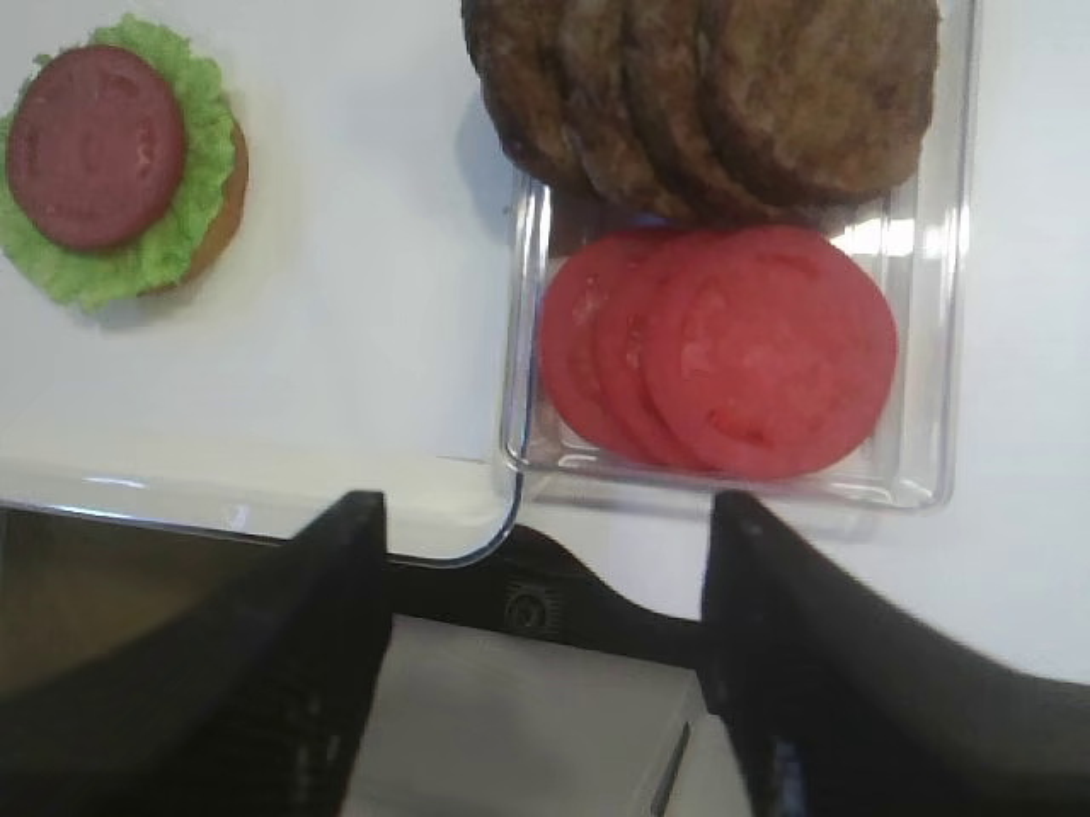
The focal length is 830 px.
**To tow the red tomato disc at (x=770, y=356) farther from the brown patty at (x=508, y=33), which way should the robot drag it, left or right?**
right

**Scanning the image from left to right, is the brown patty passed before the red tomato disc?**
yes

**With y measured upward from the image's bottom edge, is the y of the brown patty less than the y of the red tomato disc?**
no

